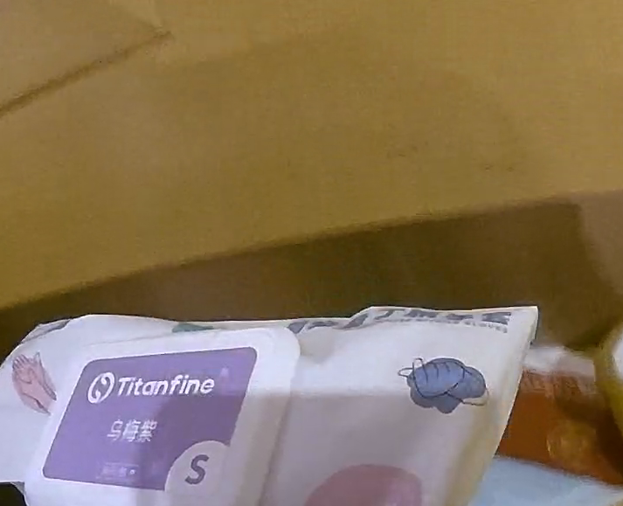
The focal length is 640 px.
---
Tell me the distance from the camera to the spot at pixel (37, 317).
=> 41.8 centimetres
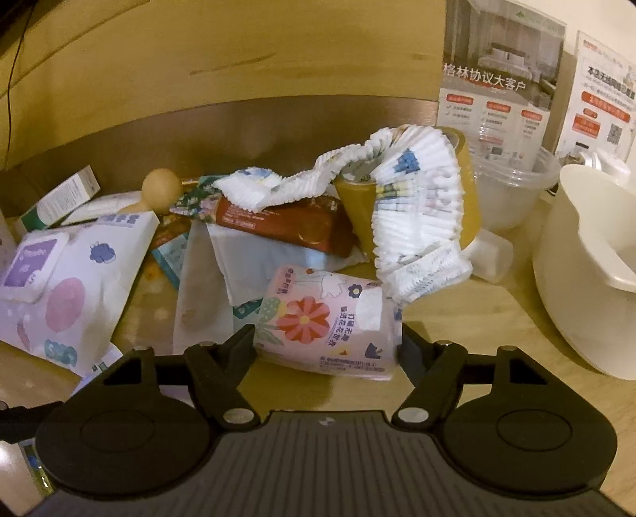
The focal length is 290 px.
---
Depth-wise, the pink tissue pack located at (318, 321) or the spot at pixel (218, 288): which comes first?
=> the pink tissue pack located at (318, 321)
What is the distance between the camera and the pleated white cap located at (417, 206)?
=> 13.2 centimetres
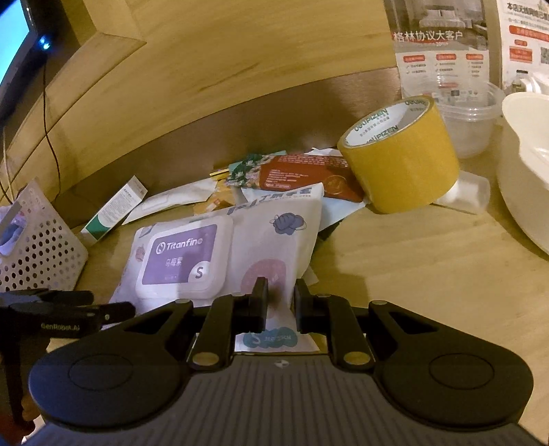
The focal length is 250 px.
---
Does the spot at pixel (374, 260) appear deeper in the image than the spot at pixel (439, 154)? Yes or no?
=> yes
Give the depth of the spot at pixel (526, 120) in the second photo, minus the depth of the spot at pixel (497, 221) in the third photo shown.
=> 9.6 centimetres
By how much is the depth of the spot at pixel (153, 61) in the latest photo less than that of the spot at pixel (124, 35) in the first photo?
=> 8.6 centimetres
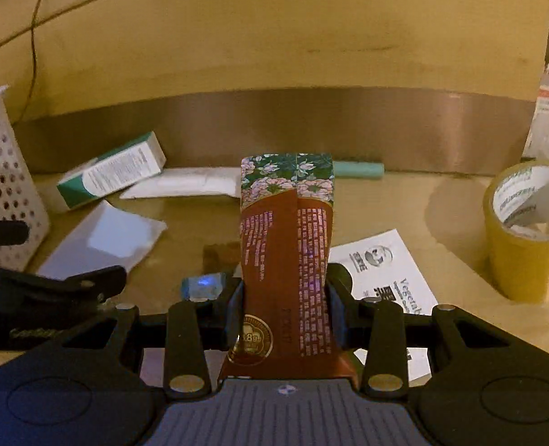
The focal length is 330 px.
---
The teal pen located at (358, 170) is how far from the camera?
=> 28.9 centimetres
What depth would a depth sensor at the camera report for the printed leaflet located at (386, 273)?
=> 21.9 centimetres
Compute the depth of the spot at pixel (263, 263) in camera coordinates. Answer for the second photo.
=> 19.3 centimetres
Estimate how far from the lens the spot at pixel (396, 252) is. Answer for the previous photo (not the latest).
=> 17.8 centimetres
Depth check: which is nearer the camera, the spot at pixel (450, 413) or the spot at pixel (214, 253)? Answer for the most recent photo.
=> the spot at pixel (450, 413)
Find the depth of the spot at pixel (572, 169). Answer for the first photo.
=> 29.4 centimetres
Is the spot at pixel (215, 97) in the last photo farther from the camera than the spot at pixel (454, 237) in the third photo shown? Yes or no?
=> yes
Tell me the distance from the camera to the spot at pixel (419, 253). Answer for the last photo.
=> 23.1 centimetres
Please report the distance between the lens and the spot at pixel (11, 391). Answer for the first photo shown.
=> 23.5 centimetres
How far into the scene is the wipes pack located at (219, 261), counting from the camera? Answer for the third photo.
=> 17.1 centimetres
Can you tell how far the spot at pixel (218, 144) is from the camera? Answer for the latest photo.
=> 31.3 centimetres
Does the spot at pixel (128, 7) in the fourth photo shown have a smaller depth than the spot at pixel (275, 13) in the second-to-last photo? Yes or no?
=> no
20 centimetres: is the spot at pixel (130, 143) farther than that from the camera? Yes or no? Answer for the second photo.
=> yes
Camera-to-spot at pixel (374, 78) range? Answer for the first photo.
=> 29.9 centimetres
